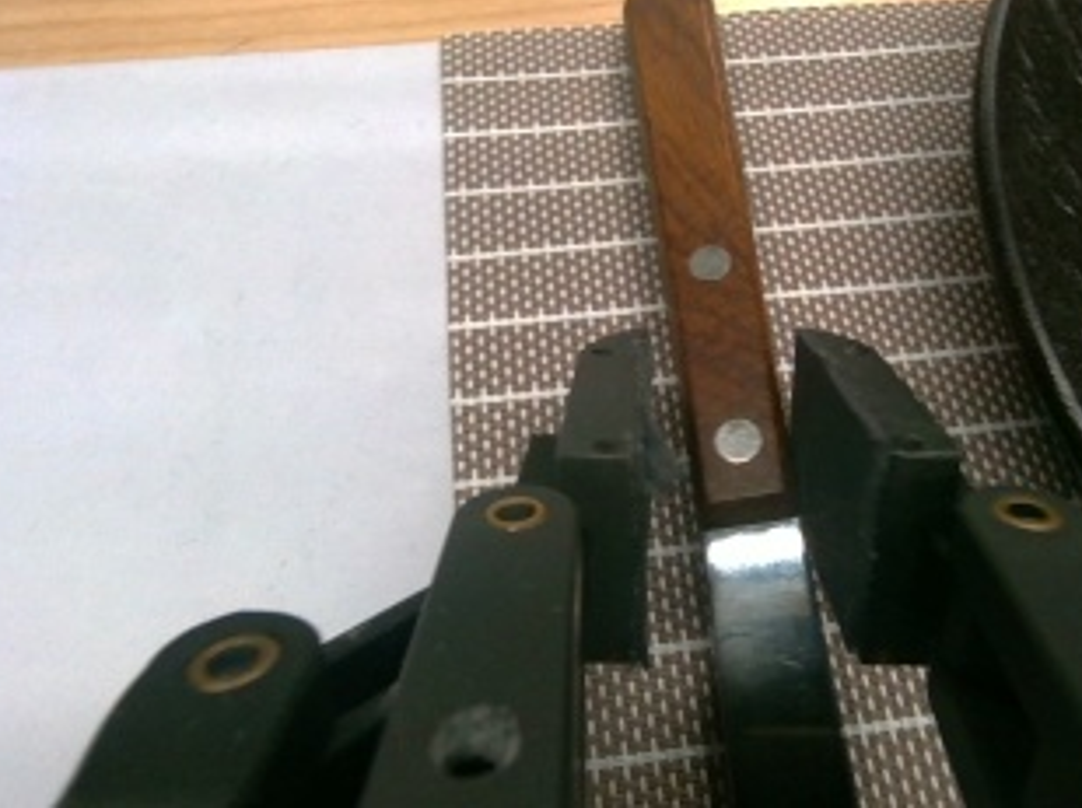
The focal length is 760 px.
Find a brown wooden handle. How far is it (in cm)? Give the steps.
Location: (698, 187)
Edges: (664, 260), (754, 246)
Apparent span = sqrt((754 - 664)^2 + (260 - 246)^2) = 91 px
Actual span: about 1.2 cm
Distance from the camera = focal length * actual span / apparent span = 760 * 1.2 / 91 = 10.0 cm
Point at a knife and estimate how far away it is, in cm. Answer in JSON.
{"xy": [772, 659], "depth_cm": 8.4}
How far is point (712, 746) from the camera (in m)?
0.095
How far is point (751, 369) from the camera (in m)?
0.095
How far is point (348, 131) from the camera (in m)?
0.133
